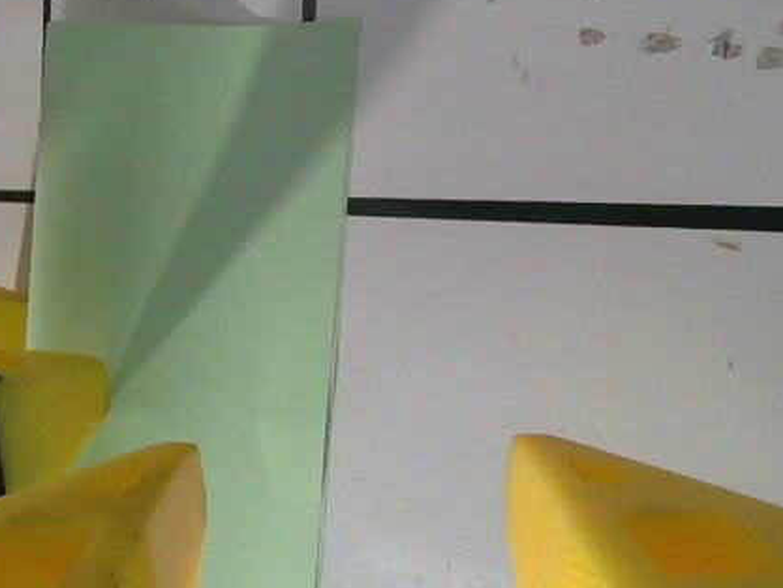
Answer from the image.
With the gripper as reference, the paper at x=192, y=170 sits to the left.
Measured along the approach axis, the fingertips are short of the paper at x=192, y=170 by 104 millimeters.
